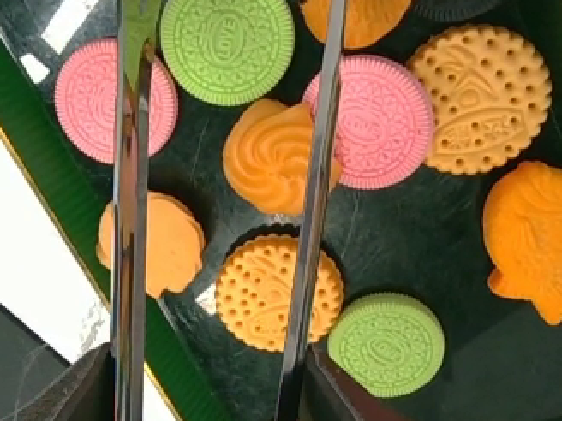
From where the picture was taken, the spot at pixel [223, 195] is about 25 cm away.
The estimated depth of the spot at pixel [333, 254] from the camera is 26 cm.
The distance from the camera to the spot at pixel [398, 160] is 22 cm.
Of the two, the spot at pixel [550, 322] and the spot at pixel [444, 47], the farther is the spot at pixel [550, 322].
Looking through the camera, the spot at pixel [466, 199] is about 25 cm away.
